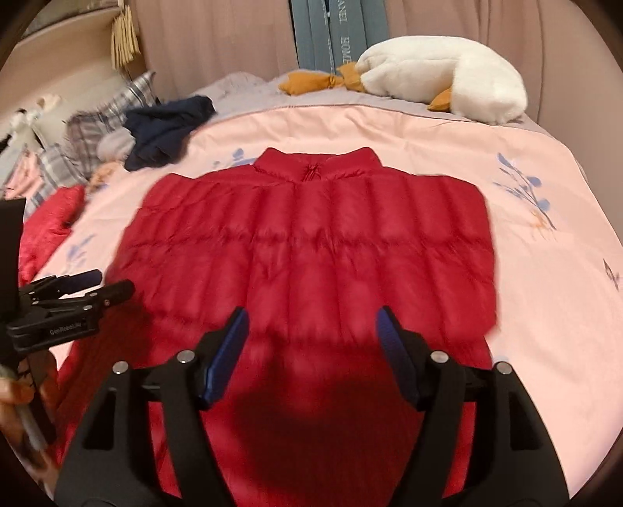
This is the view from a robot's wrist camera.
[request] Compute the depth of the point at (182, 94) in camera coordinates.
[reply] That's 43.3 inches.
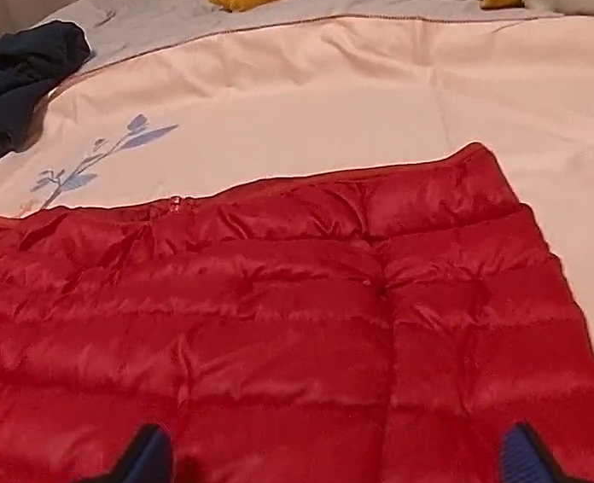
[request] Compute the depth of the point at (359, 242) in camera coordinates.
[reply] That's 8.4 inches.
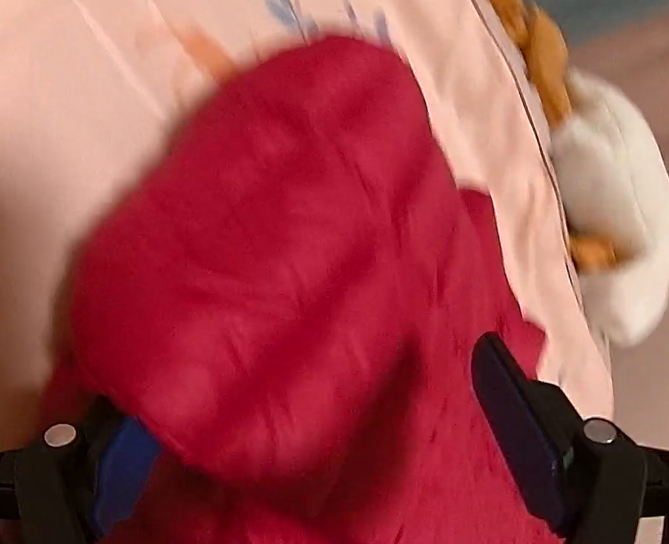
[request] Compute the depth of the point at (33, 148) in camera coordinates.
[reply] That's 4.4 inches.
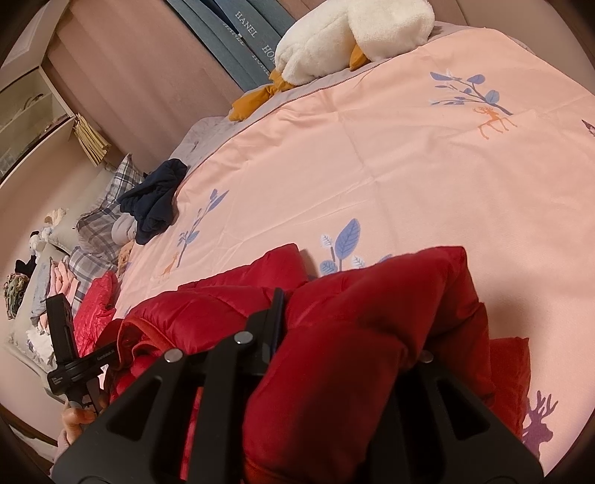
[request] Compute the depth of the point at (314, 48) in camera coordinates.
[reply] That's 17.1 inches.
